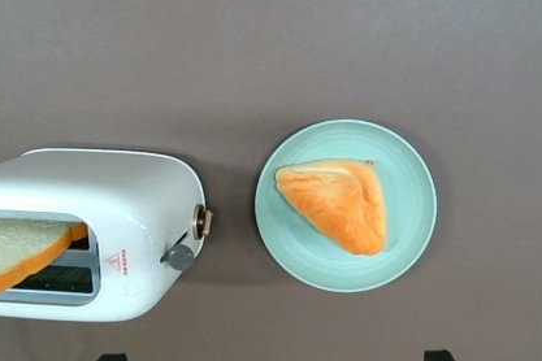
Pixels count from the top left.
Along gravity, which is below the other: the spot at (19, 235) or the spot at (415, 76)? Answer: the spot at (415, 76)
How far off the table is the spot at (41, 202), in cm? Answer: about 16.1 centimetres
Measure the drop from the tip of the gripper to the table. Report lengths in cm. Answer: about 41.5 centimetres
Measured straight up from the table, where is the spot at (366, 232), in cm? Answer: about 3.6 centimetres
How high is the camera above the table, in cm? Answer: about 55.2 centimetres
